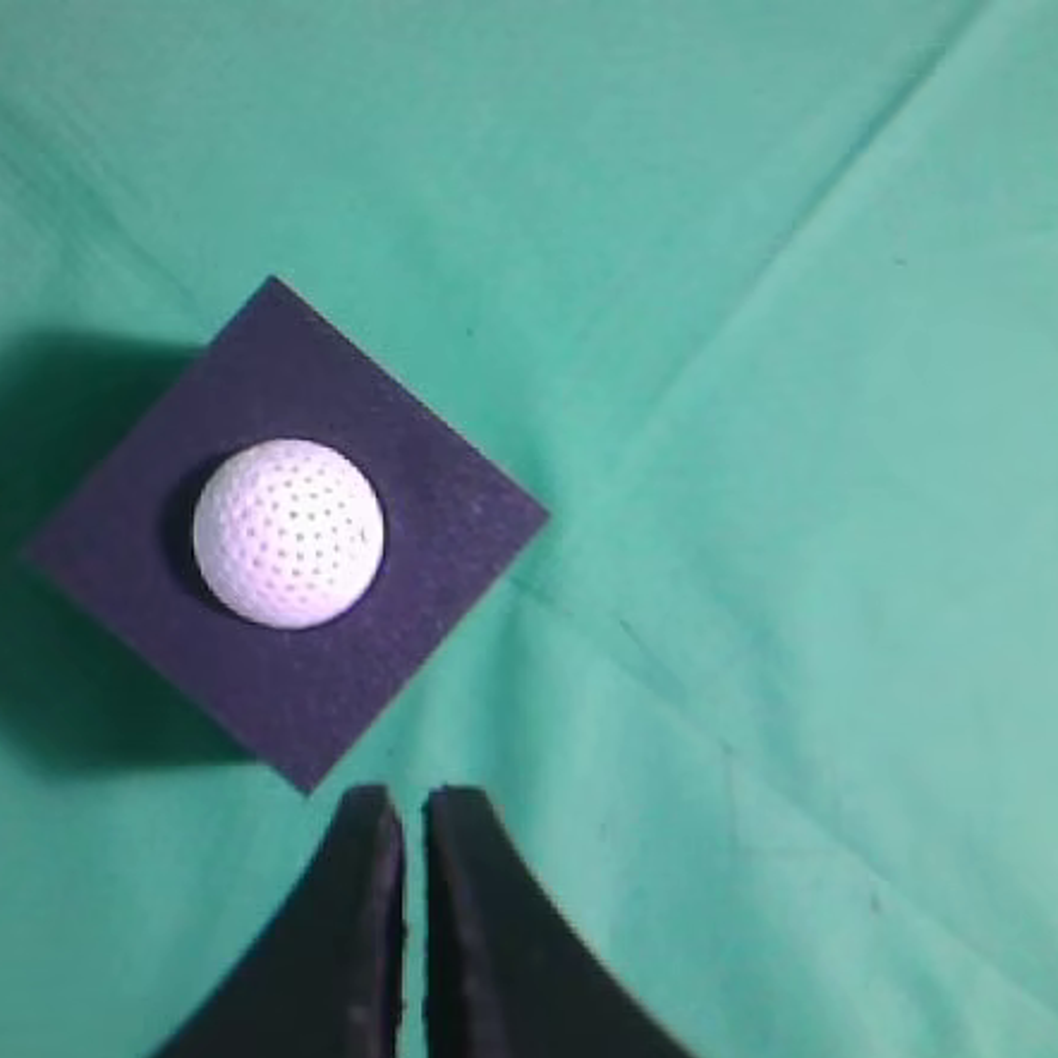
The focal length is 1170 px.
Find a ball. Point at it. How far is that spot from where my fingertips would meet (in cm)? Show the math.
Where the fingertips would meet: pixel (403, 777), depth ≈ 12.1 cm
Ball: pixel (286, 534), depth ≈ 23.9 cm
Forward = object depth - fingertip depth = 23.9 - 12.1 = 11.8 cm
Right of the fingertips ≈ -2.5 cm
Down from the fingertips ≈ -2.5 cm
Total distance = √(forward² + right² + down²) = √(11.8² + (-2.5)² + (-2.5)²) = 12.3 cm
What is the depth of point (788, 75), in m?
0.352
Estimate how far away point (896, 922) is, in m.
0.332
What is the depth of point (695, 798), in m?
0.335
